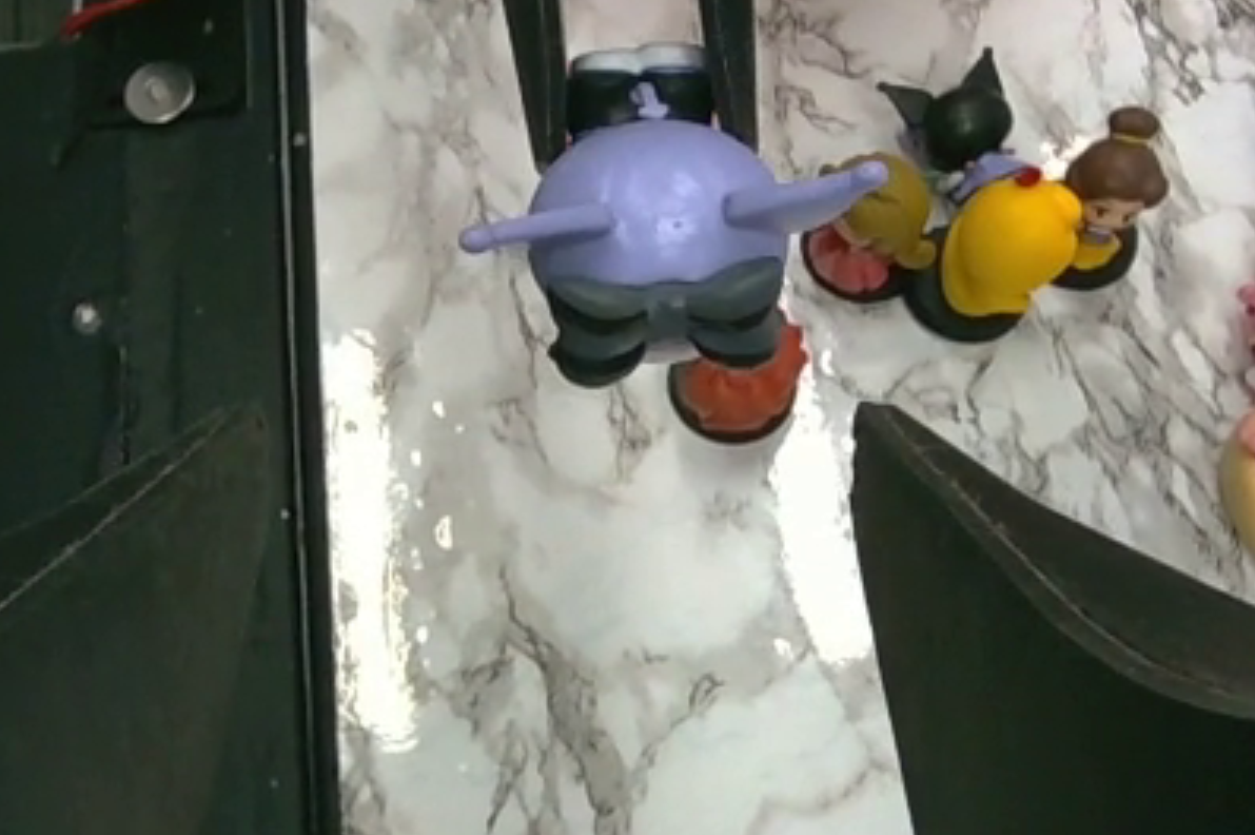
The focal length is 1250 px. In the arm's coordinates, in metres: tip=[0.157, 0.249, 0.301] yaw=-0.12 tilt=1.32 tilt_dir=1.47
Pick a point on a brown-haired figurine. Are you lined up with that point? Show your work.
Brown-haired figurine: at (1120, 181)
Where the gripper would land, going straight down: (628, 712)
Error right in the picture ≈ 0.171 m
Error up in the picture ≈ 0.162 m
Picture right, in the arm's axes = (cos(yaw), sin(yaw)) = (cos(-0.12), sin(-0.12)) = (0.993, -0.120)
Picture up, in the arm's axes = (-sin(yaw), cos(yaw)) = (0.120, 0.993)
Move = error right × picture right + error up × picture up = 0.171 × (0.993, -0.120) + 0.162 × (0.120, 0.993) = (0.189, 0.140) m
Target = tip + move = (0.157, 0.249) + (0.189, 0.140) = (0.346, 0.389) m
Distance to move = √(0.189² + 0.140²) = 0.235 m
Lined up (within 0.02 m)? 0.235 ≥ 0.02, so no
